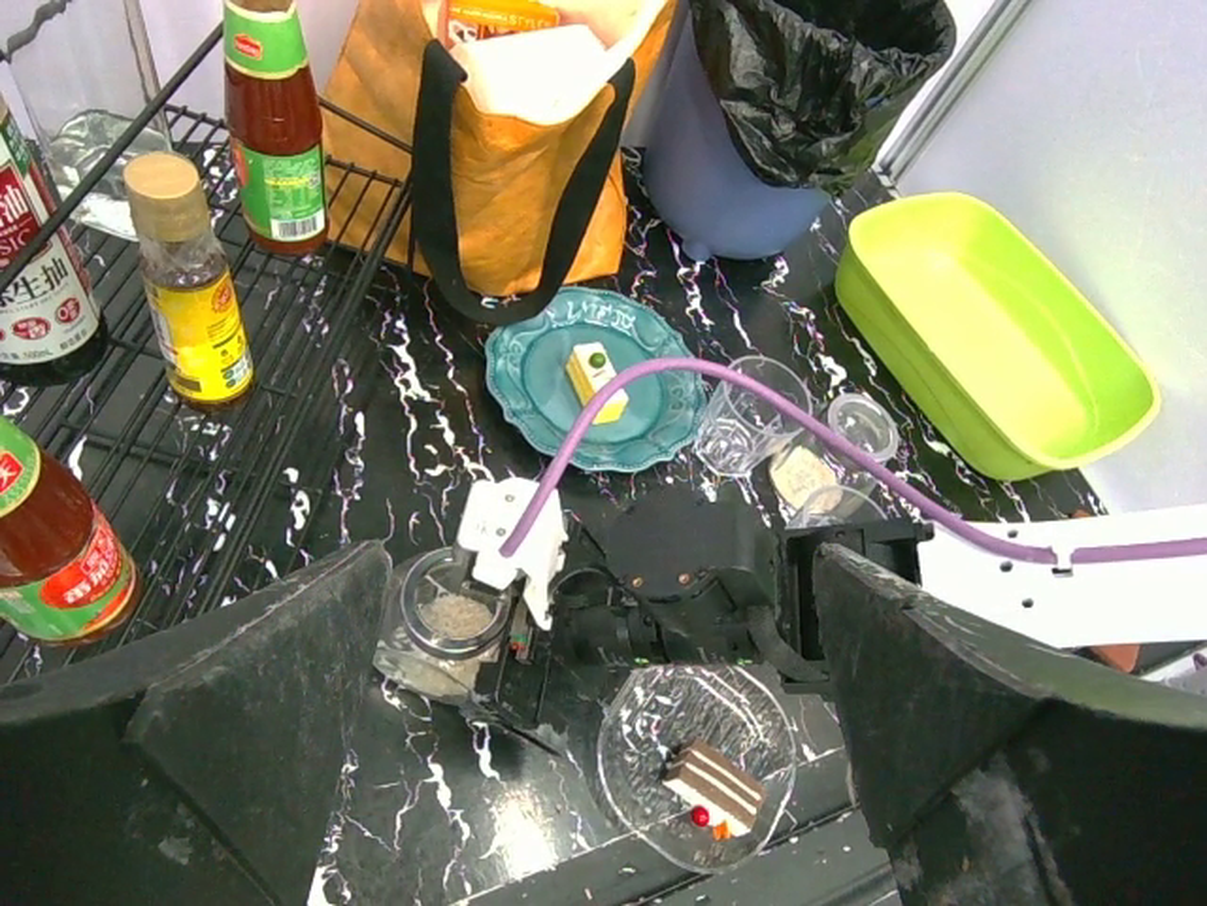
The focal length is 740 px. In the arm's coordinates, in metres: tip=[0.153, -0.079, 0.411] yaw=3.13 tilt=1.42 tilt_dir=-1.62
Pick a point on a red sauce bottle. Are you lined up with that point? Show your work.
Red sauce bottle: pixel (274, 117)
Where the gripper would land, going straight down: (432, 795)
Offset right in the picture ≈ -0.150 m
Offset up in the picture ≈ 0.314 m
Picture right, in the arm's axes = (cos(yaw), sin(yaw)) = (cos(3.13), sin(3.13)) = (-1.000, 0.012)
Picture up, in the arm's axes = (-sin(yaw), cos(yaw)) = (-0.012, -1.000)
Move = offset right × picture right + offset up × picture up = -0.150 × (-1.000, 0.012) + 0.314 × (-0.012, -1.000) = (0.146, -0.316) m
Goal = tip + move = (0.153, -0.079) + (0.146, -0.316) = (0.299, -0.395) m
Distance to move = √(0.146² + (-0.316)²) = 0.348 m
Lined up (within 0.02 m)? 0.348 ≥ 0.02, so no
